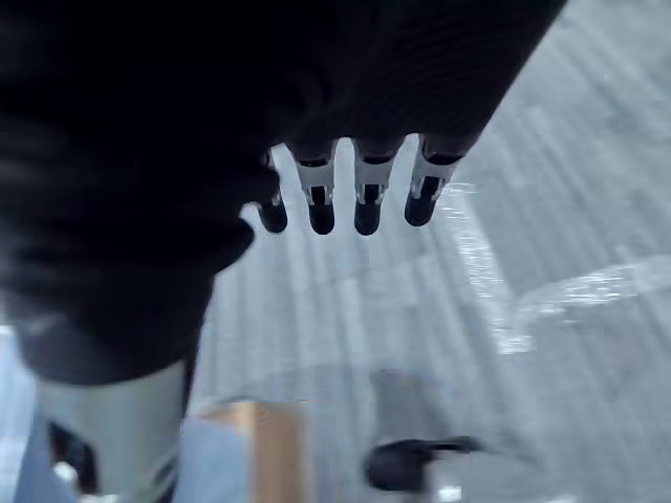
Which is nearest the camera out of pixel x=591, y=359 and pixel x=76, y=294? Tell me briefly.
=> Should be pixel x=76, y=294.
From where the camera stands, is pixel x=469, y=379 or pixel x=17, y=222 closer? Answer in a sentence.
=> Pixel x=17, y=222 is in front.
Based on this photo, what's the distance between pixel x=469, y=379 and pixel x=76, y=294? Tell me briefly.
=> About 60.7 centimeters apart.
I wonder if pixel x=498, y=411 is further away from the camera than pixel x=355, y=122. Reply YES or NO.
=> YES
